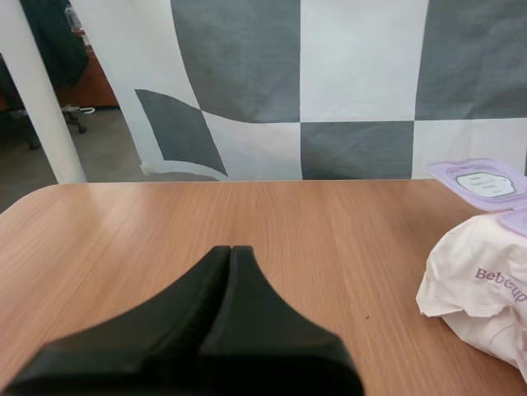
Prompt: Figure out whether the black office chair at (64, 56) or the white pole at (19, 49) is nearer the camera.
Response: The white pole is the nearer one.

